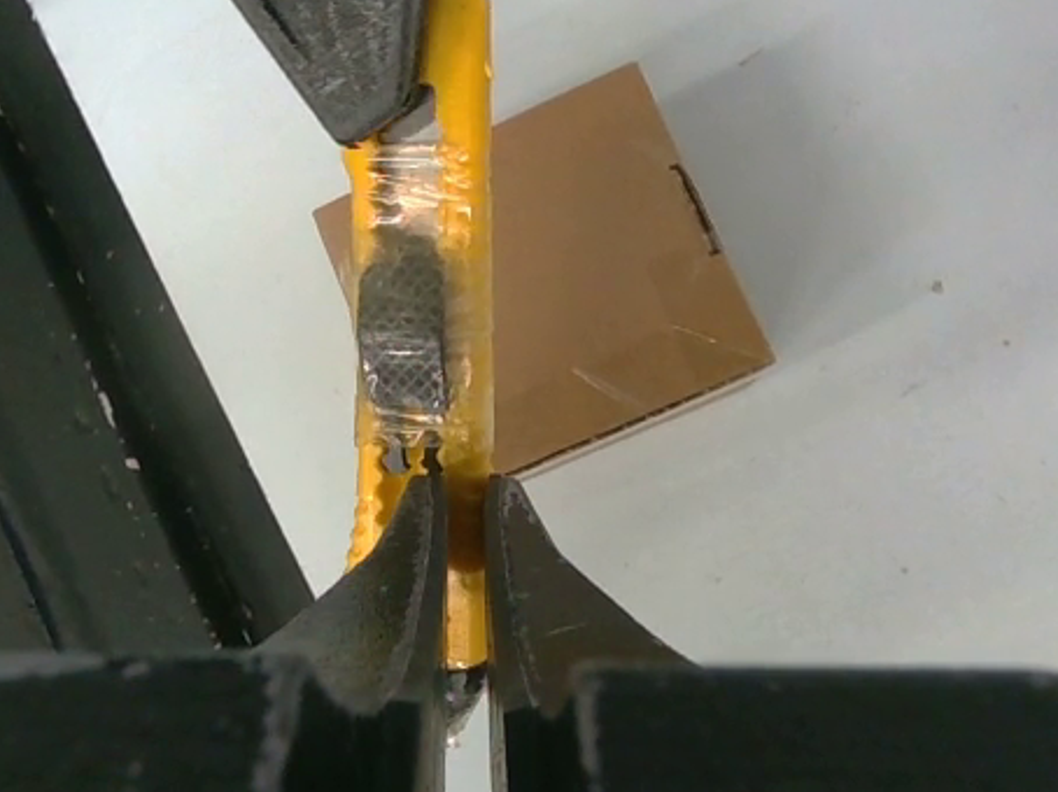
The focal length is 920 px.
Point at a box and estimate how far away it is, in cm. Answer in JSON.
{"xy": [623, 320], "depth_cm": 26.8}
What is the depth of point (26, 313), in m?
0.37
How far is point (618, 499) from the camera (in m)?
0.32
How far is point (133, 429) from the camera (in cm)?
36.3
